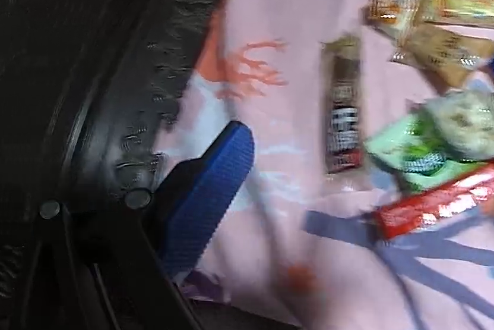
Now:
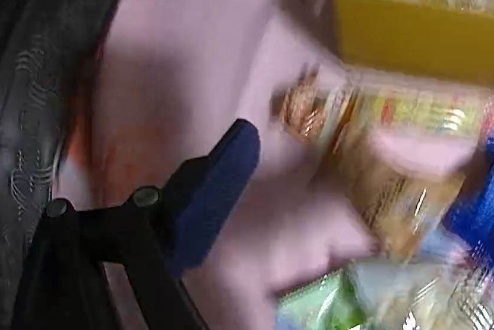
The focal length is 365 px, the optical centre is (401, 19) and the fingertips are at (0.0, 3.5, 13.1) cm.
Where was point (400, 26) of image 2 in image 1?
out of view
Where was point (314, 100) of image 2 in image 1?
[392, 4]
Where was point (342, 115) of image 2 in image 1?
[412, 15]
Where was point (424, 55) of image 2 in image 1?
out of view
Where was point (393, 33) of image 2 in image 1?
out of view
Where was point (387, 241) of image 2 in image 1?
[447, 84]
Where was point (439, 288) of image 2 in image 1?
[485, 106]
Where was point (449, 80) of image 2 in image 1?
out of view
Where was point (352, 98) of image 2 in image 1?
[418, 4]
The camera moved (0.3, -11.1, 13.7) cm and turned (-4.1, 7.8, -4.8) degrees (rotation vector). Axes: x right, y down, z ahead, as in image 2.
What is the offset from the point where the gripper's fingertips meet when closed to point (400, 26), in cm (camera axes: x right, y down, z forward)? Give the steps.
Same point in image 1: out of view, so can't triangulate
Depth by eye: about 22.8 cm
Right of the camera = (x - centre x) * depth / focal length = (400 - 401) * 22.8 / 365 = -0.1 cm
Down from the camera = (y - centre y) * depth / focal length = (26 - 19) * 22.8 / 365 = 0.4 cm
From the fingertips = (right, down, depth) - fingertips = (-0.1, 0.4, 22.8) - (0.0, 3.5, 13.1) = (-0.1, -3.1, 9.7) cm
Would closing now pinch that exact spot? no
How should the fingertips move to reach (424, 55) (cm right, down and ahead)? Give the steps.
Same point in image 1: out of view, so can't triangulate
Depth by eye: about 25.5 cm
Right of the camera = (x - centre x) * depth / focal length = (424 - 401) * 25.5 / 365 = 1.6 cm
Down from the camera = (y - centre y) * depth / focal length = (55 - 19) * 25.5 / 365 = 2.5 cm
From the fingertips = (right, down, depth) - fingertips = (1.6, 2.5, 25.5) - (0.0, 3.5, 13.1) = (1.6, -1.0, 12.4) cm
Would closing now pinch that exact spot? no
